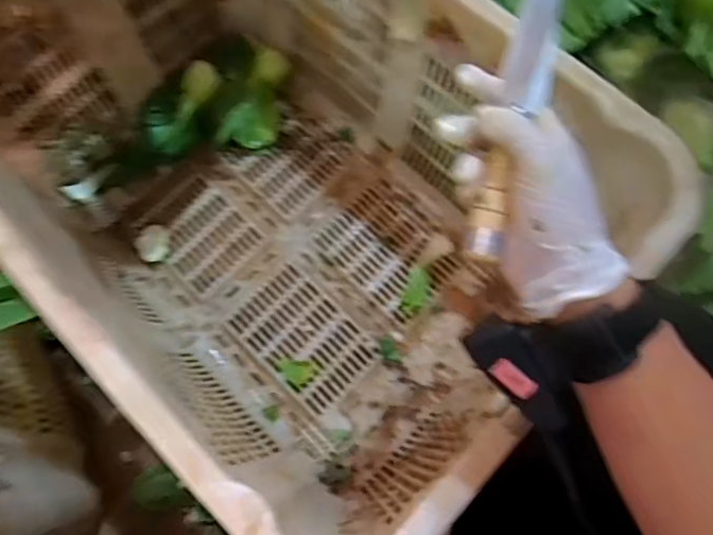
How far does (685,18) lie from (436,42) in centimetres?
29.1

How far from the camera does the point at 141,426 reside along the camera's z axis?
43.4cm

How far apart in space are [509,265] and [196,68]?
0.676m

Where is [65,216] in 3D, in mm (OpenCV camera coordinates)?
(-384, -69, 768)

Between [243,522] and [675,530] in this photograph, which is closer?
[675,530]

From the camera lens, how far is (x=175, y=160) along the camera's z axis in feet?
2.845

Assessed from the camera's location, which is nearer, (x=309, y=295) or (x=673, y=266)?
(x=673, y=266)

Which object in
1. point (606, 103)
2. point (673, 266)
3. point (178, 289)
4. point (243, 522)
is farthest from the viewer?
point (178, 289)

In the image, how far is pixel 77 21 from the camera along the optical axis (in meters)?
0.692

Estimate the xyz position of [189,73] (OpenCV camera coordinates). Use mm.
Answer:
(-249, -288, 855)

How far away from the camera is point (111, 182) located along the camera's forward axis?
2.825 feet

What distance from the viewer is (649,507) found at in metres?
0.347

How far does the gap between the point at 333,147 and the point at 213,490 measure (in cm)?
57.6

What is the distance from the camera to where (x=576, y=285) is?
31.4 centimetres

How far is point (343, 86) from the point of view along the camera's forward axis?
2.761ft

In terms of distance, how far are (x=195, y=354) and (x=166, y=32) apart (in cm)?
44.2

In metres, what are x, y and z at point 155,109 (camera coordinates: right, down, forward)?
(-0.297, -0.233, 0.853)

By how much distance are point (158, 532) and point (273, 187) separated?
0.471m

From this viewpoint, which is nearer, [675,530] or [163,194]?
[675,530]

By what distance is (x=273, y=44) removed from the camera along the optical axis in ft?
2.838

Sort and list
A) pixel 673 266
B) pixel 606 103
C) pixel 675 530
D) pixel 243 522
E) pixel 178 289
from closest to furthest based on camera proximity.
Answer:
pixel 675 530, pixel 243 522, pixel 606 103, pixel 673 266, pixel 178 289

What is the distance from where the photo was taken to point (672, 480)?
337 mm
